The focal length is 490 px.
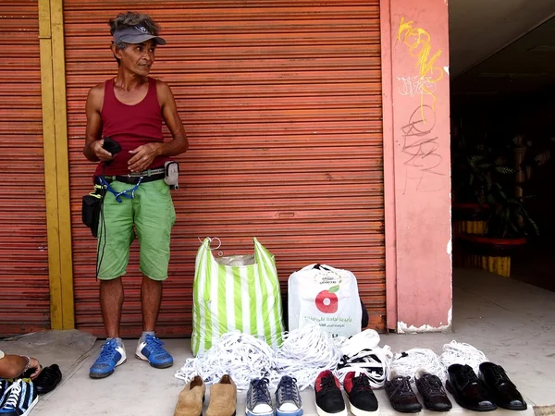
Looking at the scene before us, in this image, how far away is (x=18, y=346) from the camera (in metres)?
3.45

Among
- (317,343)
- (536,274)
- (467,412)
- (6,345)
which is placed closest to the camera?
(467,412)

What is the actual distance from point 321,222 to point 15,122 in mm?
2443

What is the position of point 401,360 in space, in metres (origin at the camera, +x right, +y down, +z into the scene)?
(0.72, 0.88, 2.82)

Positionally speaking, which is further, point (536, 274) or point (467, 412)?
point (536, 274)

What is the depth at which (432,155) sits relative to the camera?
12.0 feet

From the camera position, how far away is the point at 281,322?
330 centimetres

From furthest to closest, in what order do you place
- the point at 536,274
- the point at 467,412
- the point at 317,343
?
the point at 536,274, the point at 317,343, the point at 467,412

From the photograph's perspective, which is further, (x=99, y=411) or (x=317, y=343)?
(x=317, y=343)

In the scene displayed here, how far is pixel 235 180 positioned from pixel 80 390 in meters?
1.77

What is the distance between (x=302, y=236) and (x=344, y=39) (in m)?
1.53

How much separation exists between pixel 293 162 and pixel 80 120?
1637 millimetres

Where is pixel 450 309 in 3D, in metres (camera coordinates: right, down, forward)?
(1.30, 0.76, 3.71)

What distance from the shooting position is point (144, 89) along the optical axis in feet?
10.4

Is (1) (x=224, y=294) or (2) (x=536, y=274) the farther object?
(2) (x=536, y=274)

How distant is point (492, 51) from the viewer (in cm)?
648

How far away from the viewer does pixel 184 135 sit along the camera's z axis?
328cm

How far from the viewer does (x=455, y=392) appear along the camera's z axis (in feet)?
8.25

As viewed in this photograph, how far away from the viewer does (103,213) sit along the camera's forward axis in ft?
10.1

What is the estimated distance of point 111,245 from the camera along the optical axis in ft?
10.1

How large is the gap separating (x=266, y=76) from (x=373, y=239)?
1.49 metres

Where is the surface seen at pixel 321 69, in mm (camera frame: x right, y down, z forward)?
(333, -1047, 3717)

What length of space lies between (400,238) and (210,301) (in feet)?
4.91
